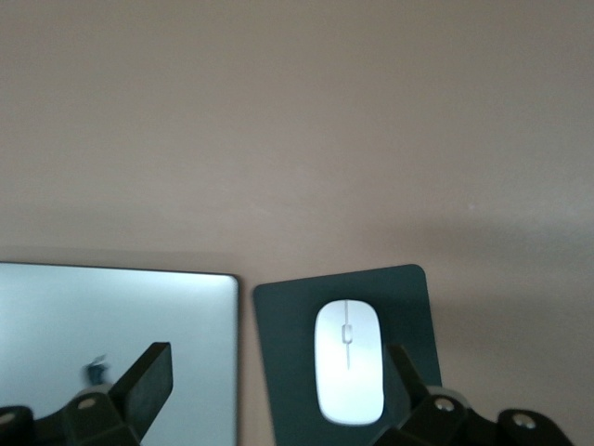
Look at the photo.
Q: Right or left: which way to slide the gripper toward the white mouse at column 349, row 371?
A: Right.
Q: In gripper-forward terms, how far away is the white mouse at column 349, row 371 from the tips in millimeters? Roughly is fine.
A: 137 mm.
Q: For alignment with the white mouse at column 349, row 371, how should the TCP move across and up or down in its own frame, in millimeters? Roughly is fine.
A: 52 mm to the right, then 73 mm down.
